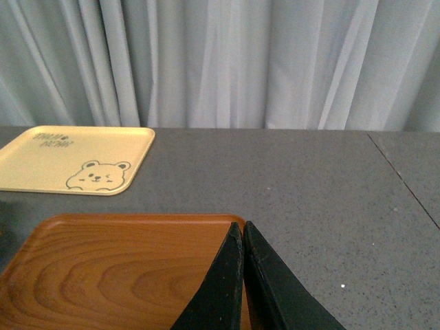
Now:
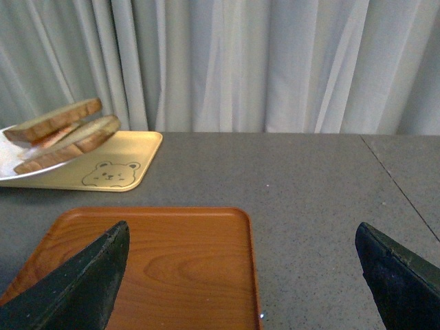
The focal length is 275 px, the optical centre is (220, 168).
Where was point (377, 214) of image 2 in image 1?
[388, 221]
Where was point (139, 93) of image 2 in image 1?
[130, 86]
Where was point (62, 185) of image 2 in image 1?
[44, 188]
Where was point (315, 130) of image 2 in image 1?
[319, 127]
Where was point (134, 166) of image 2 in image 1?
[124, 166]
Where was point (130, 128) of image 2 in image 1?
[120, 124]
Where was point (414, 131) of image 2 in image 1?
[424, 128]
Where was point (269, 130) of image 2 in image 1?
[269, 127]
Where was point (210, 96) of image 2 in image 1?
[206, 90]
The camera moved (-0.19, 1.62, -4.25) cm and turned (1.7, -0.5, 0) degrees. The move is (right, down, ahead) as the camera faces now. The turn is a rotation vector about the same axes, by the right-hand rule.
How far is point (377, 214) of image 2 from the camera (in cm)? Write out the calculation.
Match in image 1: (388, 221)
Lens distortion: small
With the camera's turn undone = (388, 221) rotated by (-1.7, 0.5, 0) degrees = (392, 230)
Parallax in y = 230 - 214 = 16 px
Pixels from centre = 230 - 168 = 62 px
Depth = (focal length × move down - pixels from centre × move ahead) / parallax = (275 × 1.62 - 62 × (-4.25)) / 16 = (445.5 - (-263.5)) / 16 = 709 / 16 = 44.3 cm
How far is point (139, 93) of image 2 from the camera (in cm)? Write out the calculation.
Match in image 1: (130, 86)
Lens distortion: small
With the camera's turn undone = (130, 86) rotated by (-1.7, 0.5, 0) degrees = (133, 95)
Parallax in x = 133 - 139 = -6 px, too small to triangulate
Depth ≈ 65.0 cm
